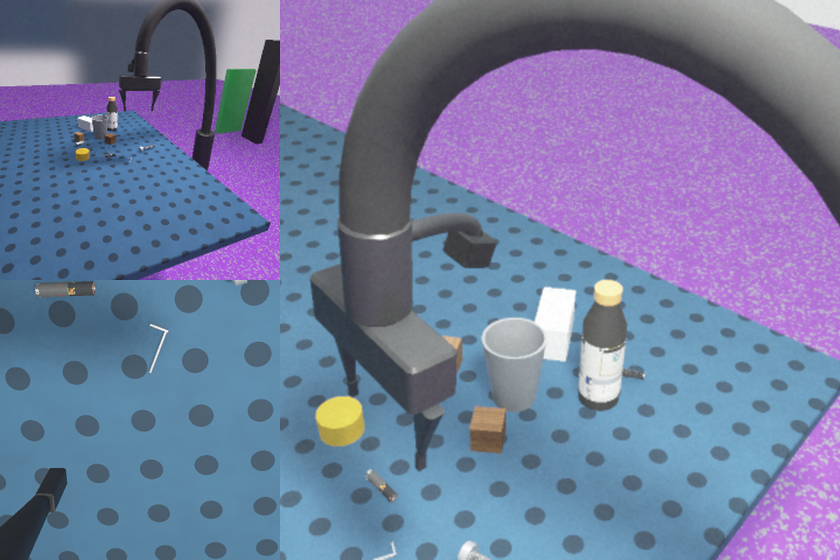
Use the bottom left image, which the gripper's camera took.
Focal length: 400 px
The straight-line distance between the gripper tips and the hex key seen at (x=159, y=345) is 19.0 cm.
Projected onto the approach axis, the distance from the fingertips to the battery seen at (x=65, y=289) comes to 18.1 cm.
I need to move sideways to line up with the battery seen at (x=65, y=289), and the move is 9.0 cm left.
